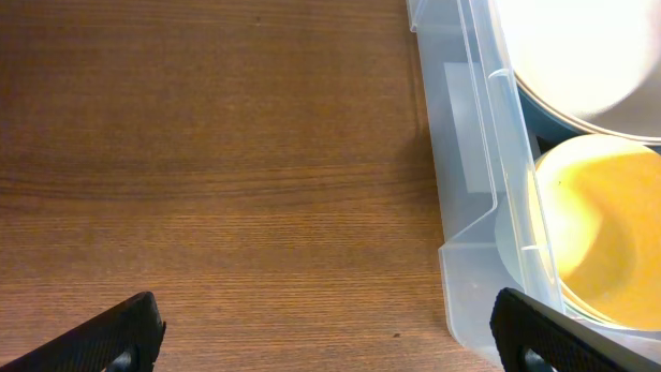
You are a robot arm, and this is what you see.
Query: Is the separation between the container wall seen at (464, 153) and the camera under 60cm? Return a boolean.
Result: True
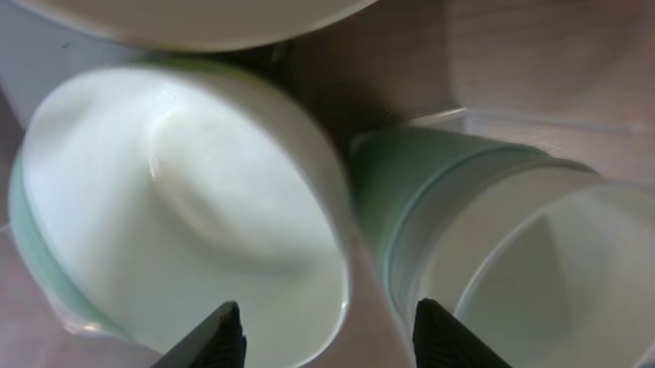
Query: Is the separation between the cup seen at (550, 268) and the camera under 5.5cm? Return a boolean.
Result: False
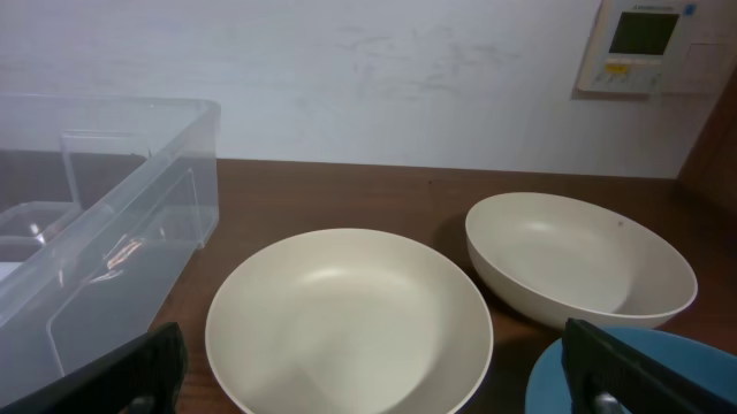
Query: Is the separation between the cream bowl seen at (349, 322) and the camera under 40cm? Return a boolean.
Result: True
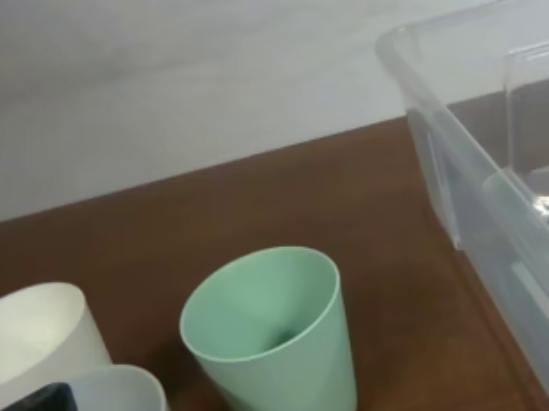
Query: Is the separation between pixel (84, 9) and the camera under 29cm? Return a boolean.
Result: False
